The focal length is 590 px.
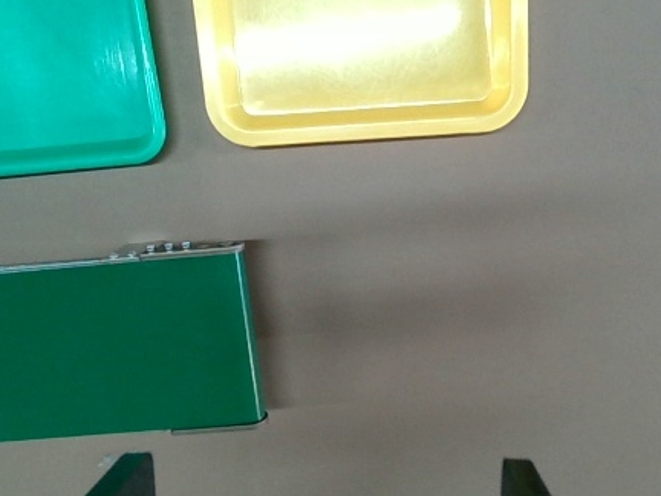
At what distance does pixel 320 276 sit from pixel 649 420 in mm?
357

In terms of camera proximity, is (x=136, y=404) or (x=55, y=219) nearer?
(x=136, y=404)

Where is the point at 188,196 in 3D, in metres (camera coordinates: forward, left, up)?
(0.543, 0.126, 0.046)

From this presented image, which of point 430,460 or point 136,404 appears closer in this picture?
point 136,404

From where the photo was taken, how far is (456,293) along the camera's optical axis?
0.546 m

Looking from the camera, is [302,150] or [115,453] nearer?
[302,150]

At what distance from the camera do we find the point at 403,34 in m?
0.498

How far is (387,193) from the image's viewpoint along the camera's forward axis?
0.530 meters

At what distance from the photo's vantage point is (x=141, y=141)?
1.717 feet

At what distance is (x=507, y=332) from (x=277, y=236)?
23.4cm

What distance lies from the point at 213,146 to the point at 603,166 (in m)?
0.346

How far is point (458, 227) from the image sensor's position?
1.746 ft

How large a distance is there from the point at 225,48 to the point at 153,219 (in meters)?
0.166

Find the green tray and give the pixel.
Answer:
[17,26]

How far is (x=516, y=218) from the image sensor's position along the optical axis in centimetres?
52.7

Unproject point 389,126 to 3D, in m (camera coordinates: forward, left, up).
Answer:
(0.493, -0.050, 0.101)

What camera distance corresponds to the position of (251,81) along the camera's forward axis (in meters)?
0.516

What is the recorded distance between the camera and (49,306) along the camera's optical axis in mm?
499
